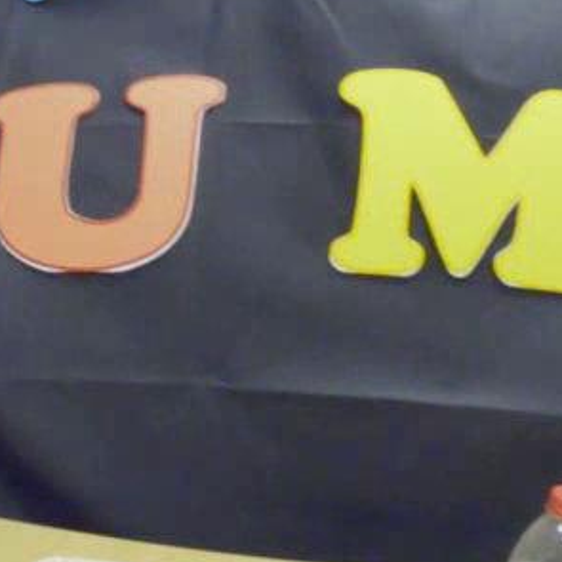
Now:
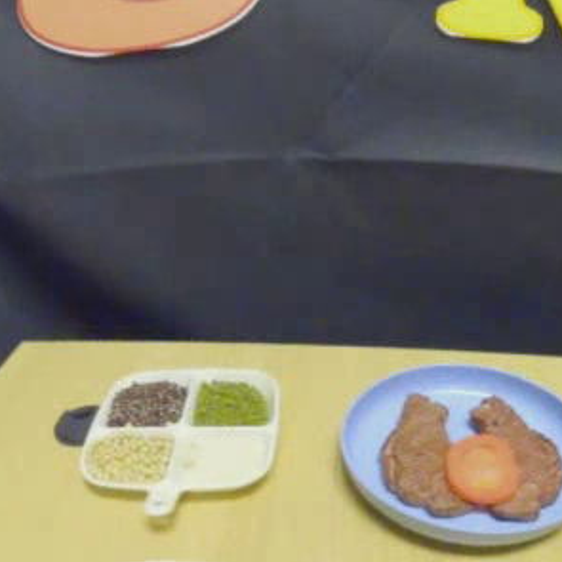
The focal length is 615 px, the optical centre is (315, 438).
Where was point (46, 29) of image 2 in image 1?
[13, 237]
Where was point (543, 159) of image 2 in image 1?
[418, 388]
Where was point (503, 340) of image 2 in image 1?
[368, 552]
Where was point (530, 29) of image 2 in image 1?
[412, 262]
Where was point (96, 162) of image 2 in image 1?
[44, 369]
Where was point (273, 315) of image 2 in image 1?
[178, 514]
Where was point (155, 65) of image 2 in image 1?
[97, 286]
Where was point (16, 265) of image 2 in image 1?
out of view
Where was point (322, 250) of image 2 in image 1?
[221, 464]
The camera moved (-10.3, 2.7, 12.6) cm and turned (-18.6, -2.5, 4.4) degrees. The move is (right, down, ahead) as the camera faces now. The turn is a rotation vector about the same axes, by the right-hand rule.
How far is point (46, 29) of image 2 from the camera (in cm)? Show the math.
Match in image 1: (13, 237)
Lens distortion: too large to triangulate
Depth by eye ≈ 45.4 cm
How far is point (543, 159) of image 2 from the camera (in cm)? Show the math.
Match in image 1: (418, 388)
Lens distortion: too large to triangulate
Depth by eye ≈ 57.3 cm
